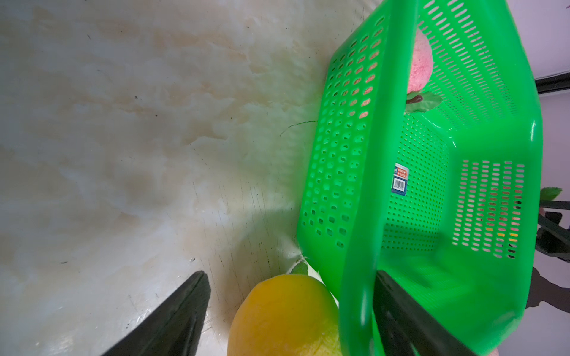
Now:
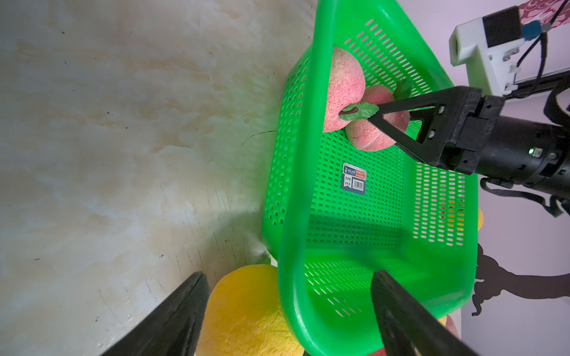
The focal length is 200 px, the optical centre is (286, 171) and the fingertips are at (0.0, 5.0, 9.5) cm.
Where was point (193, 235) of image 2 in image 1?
[226, 237]
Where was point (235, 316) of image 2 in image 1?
[271, 337]
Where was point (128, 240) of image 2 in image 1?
[159, 242]
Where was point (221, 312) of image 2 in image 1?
[256, 328]
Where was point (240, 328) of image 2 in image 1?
[276, 352]
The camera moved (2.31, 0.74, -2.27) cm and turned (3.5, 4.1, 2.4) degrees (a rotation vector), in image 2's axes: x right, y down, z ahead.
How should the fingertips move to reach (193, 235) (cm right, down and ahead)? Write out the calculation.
In image 1: (226, 237)
Lens distortion: small
With the camera's turn undone = (226, 237) rotated by (-3.5, -4.1, -2.4) degrees = (212, 256)
Disparity in y = 256 - 235 = 21 px
Pixels from centre = 256 - 171 = 85 px
Depth = (focal length * move down - pixels from centre * move ahead) / disparity = (200 * 0.74 - 85 * (-2.27)) / 21 = (148 - (-192.95)) / 21 = 340.95 / 21 = 16.2 cm
Right of the camera ≈ -7.5 cm
Down from the camera ≈ 4.9 cm
Offset = (right, down, depth) - fingertips = (-7.5, 4.9, 16.2) - (0.0, 5.0, 9.5) = (-7.5, -0.1, 6.7) cm
Would closing now pinch that exact spot? no
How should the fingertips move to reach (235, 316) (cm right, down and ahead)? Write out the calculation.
In image 1: (271, 337)
Lens distortion: small
With the camera's turn undone = (271, 337) rotated by (-3.5, -4.1, -2.4) degrees = (263, 361)
Disparity in y = 361 - 316 = 45 px
Pixels from centre = 361 - 171 = 190 px
Depth = (focal length * move down - pixels from centre * move ahead) / disparity = (200 * 0.74 - 190 * (-2.27)) / 45 = (148 - (-431.3)) / 45 = 579.3 / 45 = 12.9 cm
Right of the camera ≈ -3.3 cm
Down from the camera ≈ 8.8 cm
Offset = (right, down, depth) - fingertips = (-3.3, 8.8, 12.9) - (0.0, 5.0, 9.5) = (-3.3, 3.8, 3.4) cm
Would closing now pinch that exact spot? no
